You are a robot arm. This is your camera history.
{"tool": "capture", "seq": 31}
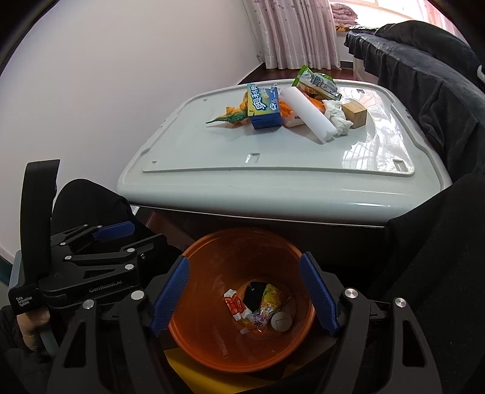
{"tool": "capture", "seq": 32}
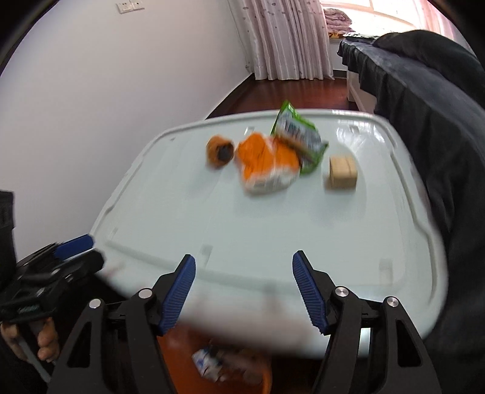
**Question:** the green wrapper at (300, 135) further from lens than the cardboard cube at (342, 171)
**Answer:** Yes.

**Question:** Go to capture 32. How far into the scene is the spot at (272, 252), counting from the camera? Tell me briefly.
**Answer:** The spot at (272, 252) sits about 21.6 cm away.

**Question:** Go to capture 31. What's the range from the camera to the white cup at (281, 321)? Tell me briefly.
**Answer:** 36.4 cm.

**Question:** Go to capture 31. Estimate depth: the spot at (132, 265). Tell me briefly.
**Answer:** 11.3 cm from the camera.

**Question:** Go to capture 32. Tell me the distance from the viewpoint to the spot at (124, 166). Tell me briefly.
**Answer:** I'd estimate 65.8 cm.

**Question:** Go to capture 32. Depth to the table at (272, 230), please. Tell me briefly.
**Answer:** I'd estimate 23.4 cm.

